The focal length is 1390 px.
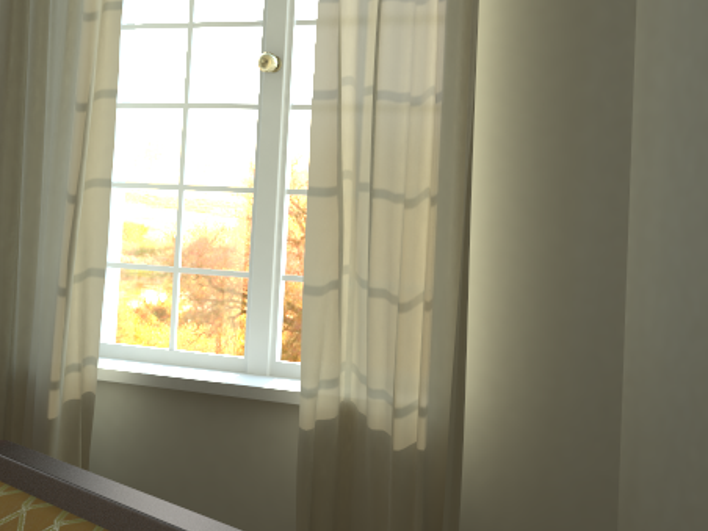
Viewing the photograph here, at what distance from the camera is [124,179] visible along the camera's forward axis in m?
4.96

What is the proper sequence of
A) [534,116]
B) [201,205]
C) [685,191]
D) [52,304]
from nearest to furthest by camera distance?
[685,191] < [534,116] < [52,304] < [201,205]

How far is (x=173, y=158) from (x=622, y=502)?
192 cm

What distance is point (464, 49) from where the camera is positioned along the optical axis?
158 inches

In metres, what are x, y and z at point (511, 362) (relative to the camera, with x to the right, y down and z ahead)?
(0.44, 0.27, 4.10)

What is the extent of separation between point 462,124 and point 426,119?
0.10 metres

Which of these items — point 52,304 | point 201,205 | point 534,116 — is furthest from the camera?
point 201,205

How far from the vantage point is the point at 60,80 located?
4.43m

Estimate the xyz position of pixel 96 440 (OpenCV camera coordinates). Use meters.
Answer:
(-0.86, 0.58, 4.63)

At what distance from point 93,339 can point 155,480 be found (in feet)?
1.65

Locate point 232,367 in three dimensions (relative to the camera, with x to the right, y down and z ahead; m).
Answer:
(-0.41, 0.35, 4.77)

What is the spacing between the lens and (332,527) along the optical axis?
4.18 metres

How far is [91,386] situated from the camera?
445cm

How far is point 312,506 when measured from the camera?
4.16 m

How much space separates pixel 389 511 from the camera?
4.00m

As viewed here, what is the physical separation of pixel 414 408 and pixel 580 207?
28.8 inches

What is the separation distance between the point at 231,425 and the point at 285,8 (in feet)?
4.62

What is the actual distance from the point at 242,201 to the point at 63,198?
2.17 feet

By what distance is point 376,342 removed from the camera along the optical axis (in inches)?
160

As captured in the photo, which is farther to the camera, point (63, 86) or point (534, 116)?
point (63, 86)

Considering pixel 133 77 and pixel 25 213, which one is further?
pixel 133 77

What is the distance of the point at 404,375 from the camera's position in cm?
399

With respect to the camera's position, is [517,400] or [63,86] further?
[63,86]
